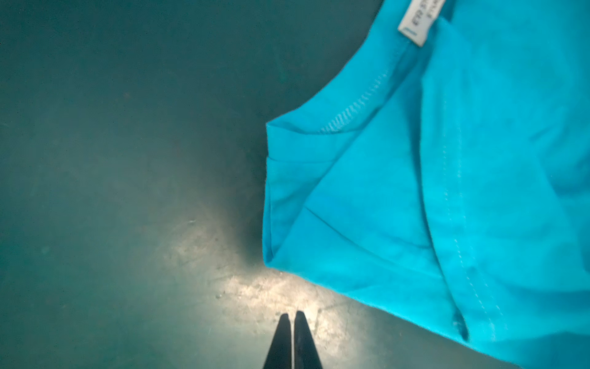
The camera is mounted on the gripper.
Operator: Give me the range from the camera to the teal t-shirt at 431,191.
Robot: 11.3 centimeters.
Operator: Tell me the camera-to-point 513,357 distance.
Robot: 13.1 centimeters.
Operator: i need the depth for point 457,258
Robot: 11.7 centimeters.
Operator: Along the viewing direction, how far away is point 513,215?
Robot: 12.1 centimeters.
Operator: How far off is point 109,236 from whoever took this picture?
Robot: 12.5 centimeters.
